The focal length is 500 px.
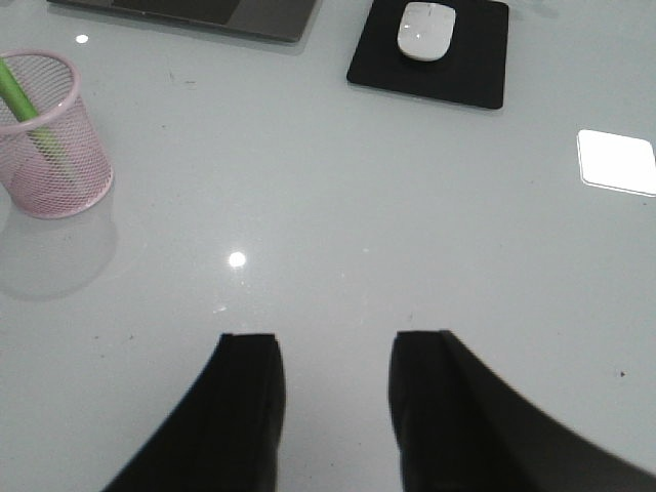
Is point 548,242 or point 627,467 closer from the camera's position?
point 627,467

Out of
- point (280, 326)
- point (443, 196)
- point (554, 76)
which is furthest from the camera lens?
point (554, 76)

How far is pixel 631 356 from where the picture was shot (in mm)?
366

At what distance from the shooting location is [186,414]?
0.278 feet

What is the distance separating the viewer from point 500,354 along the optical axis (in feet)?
1.190

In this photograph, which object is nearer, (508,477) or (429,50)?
(508,477)

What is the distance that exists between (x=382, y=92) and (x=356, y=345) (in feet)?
0.932

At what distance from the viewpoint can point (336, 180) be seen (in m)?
0.452

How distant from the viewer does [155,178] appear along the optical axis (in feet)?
1.456

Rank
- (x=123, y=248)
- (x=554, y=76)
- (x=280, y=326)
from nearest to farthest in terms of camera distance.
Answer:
(x=280, y=326)
(x=123, y=248)
(x=554, y=76)

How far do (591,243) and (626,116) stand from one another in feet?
0.601

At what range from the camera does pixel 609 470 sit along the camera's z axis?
67mm

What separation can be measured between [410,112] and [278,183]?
0.163 metres

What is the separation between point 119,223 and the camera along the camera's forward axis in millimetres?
413

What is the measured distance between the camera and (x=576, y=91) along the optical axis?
542 mm

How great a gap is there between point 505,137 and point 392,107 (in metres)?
0.115

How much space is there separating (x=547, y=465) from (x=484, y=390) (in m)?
0.020

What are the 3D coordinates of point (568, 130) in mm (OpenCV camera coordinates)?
(242, -103, 505)

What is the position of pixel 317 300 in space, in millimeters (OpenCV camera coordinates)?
(-6, 50, 381)

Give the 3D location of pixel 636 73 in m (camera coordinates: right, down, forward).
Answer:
(0.347, -0.179, 0.567)

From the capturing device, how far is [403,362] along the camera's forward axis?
10.2cm

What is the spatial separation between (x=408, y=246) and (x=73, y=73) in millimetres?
285

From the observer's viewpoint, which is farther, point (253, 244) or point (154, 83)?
point (154, 83)
